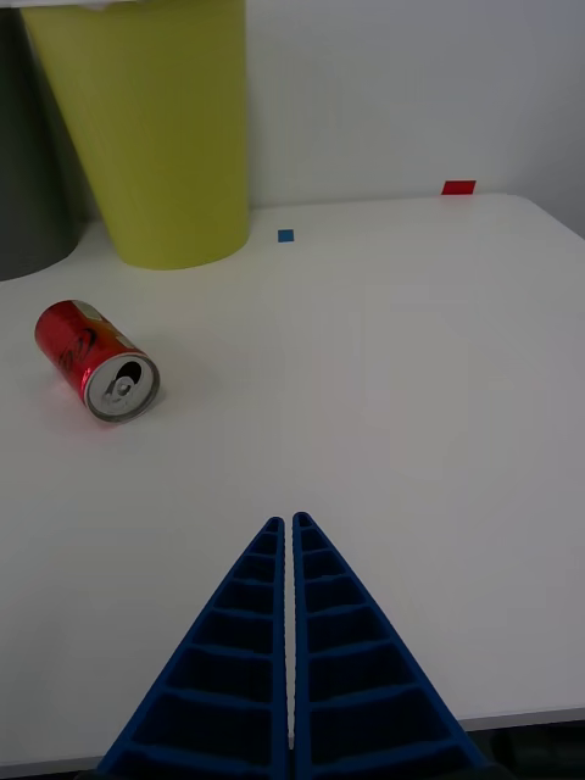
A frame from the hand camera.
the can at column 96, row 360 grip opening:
4.7 cm.
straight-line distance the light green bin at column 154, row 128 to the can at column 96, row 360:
24.3 cm.
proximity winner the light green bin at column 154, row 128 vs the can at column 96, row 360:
The can.
